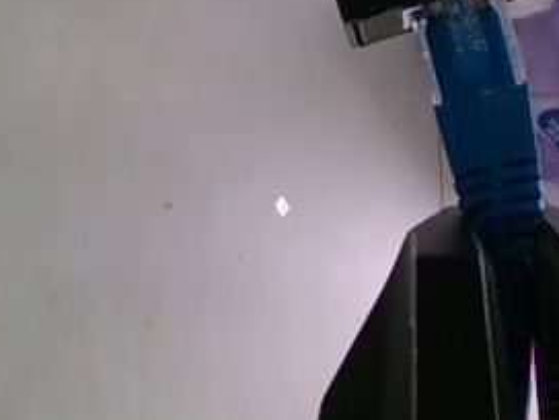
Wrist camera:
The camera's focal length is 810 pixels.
From this vantage point, how far off is the spot at pixel (490, 276)?
~81mm
Taking 200mm as the threshold, is the spot at pixel (496, 118) beyond it from the camera?
no
How far would I have to move to get from the spot at pixel (527, 243) to the spot at pixel (479, 398) in a straight line?
~25mm
From the viewpoint of this shot, is the spot at pixel (440, 89) under 200mm away?
yes
